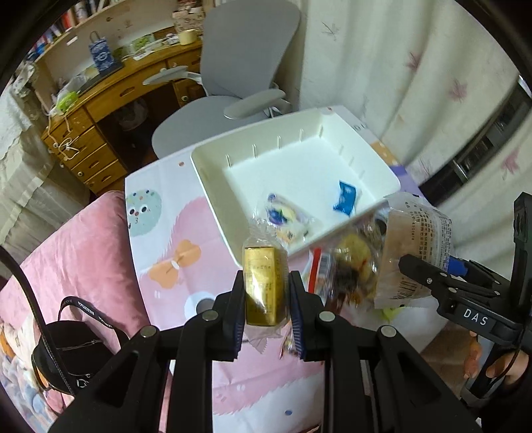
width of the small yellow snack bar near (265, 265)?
0.020 meters
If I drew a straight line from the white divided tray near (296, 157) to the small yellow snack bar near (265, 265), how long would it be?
0.382 meters
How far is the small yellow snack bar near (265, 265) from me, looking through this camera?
0.099 meters
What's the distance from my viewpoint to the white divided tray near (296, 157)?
0.433 meters
